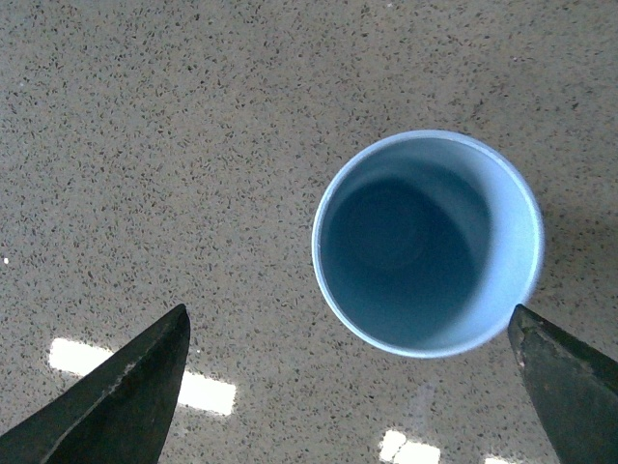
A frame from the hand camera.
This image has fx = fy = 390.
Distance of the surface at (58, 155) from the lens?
Approx. 0.244 meters
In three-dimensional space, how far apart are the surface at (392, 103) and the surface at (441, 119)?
Approx. 0.030 meters
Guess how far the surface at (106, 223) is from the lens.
Approx. 0.243 meters
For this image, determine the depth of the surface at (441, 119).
Approx. 0.227 meters
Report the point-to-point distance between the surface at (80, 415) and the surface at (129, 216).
Approx. 0.199 meters
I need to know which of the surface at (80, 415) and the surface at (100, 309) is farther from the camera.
The surface at (100, 309)
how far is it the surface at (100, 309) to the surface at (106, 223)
Approx. 0.055 meters
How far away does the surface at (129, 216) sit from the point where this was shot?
Approx. 0.242 meters
